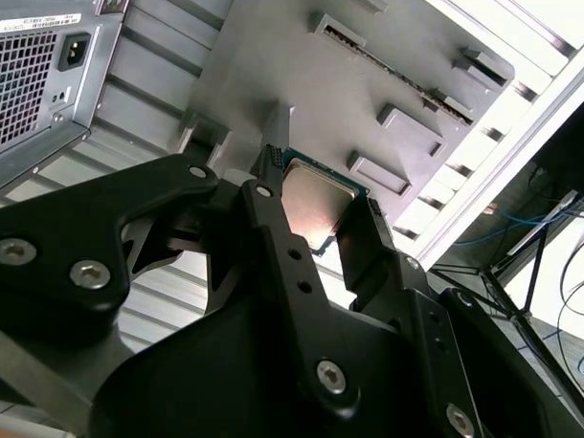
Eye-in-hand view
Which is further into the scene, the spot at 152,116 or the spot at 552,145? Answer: the spot at 552,145
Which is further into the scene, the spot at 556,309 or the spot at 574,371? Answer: the spot at 574,371
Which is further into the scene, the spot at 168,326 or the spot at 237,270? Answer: the spot at 168,326
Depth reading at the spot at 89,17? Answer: about 22.1 cm
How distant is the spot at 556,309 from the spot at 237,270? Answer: about 171.6 cm
